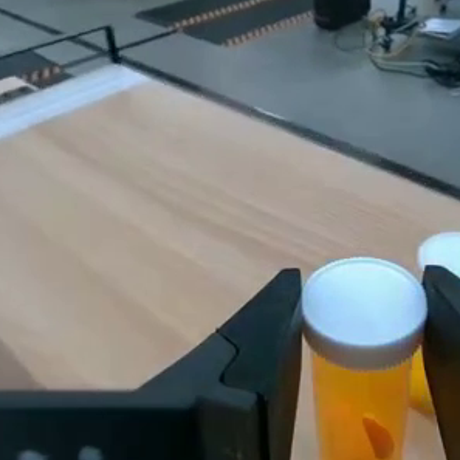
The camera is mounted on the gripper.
> How wide is the white cap located at (364, 308), so I know how far to open the claw, in millimetres?
23 mm
